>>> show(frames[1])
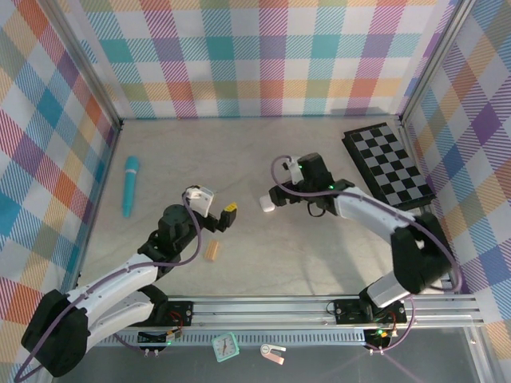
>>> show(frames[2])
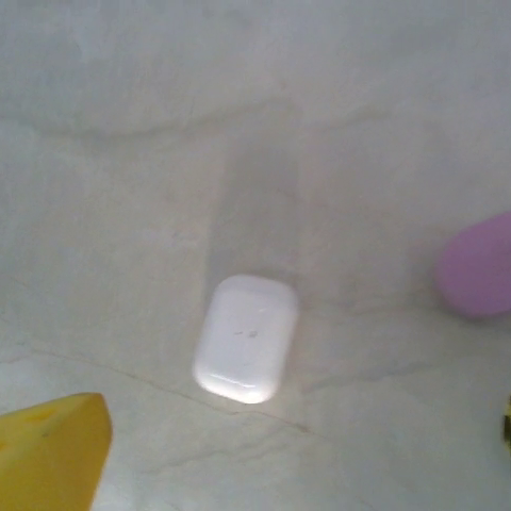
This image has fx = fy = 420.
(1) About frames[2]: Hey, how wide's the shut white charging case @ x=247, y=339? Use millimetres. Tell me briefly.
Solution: 44 millimeters or so.
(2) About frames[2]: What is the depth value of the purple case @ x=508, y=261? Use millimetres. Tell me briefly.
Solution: Looks like 180 millimeters.
